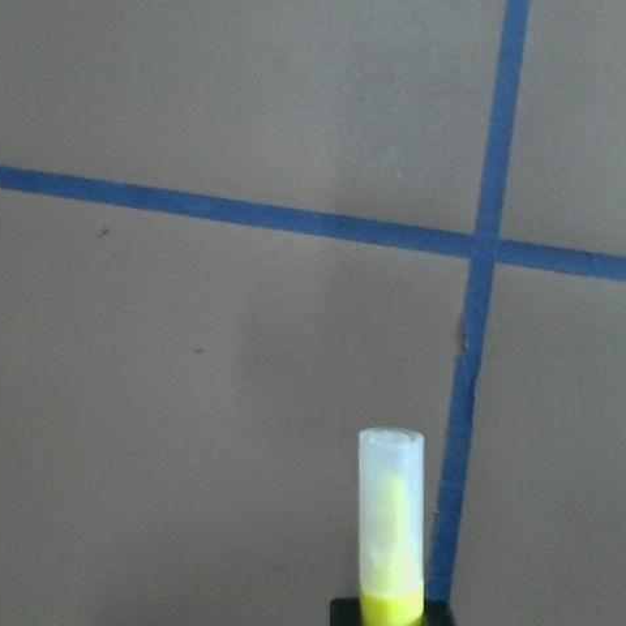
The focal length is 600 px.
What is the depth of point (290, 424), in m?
0.244
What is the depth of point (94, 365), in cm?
25.0
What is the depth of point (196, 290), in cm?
25.2
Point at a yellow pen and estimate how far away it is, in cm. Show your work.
Position in the image: (390, 535)
Edge pixels: (359, 526), (423, 526)
Apparent size = 423 − 359 = 64 px
True size ≈ 1.5 cm
Depth = focal length × true size ÷ apparent size = 600 × 1.5 ÷ 64 = 14.1 cm
